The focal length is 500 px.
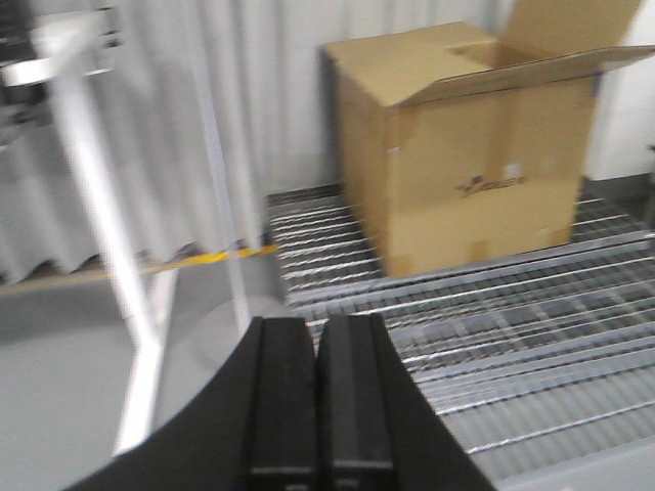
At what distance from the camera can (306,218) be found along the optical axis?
1.561m

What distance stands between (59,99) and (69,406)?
75.0 cm

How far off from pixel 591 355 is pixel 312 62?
1120 millimetres

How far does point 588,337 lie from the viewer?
3.764 ft

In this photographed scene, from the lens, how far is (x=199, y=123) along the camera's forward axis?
153.5 cm

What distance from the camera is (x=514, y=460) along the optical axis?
104.1cm

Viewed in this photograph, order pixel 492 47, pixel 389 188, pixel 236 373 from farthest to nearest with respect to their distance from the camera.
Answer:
pixel 492 47
pixel 389 188
pixel 236 373

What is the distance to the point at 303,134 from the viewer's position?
1722 mm

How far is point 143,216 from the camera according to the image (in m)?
1.647

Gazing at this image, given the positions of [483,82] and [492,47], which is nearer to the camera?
[483,82]

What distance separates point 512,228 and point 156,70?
1.073m

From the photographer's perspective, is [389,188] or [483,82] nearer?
[483,82]

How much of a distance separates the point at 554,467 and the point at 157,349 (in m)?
0.974

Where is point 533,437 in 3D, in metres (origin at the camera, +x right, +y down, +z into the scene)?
(0.462, 0.456, 1.079)

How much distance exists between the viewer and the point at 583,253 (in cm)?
131.6

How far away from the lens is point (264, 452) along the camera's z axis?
0.079m

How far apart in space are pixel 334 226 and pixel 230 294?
39.5 centimetres

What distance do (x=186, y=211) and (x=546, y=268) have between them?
1119 millimetres

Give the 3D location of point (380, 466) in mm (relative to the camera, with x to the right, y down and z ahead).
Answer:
(10, 36, 75)

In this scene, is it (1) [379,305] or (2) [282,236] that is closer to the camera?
(1) [379,305]

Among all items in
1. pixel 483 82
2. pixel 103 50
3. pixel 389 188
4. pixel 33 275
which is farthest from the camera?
pixel 33 275

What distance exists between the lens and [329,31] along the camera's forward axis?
1.564m

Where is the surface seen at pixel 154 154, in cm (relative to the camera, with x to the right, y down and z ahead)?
(-51.1, -21.4, 160.5)
